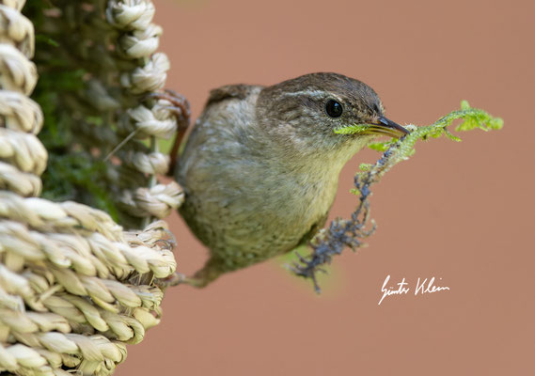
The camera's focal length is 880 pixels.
[request] Check whether the width of the bird is under 3 inches.
[reply] yep
[request] Checking: how far is the green moss at pixel (372, 176) from my camera right now (inches)? A rough figure will do.
[reply] I'd estimate 7 inches.
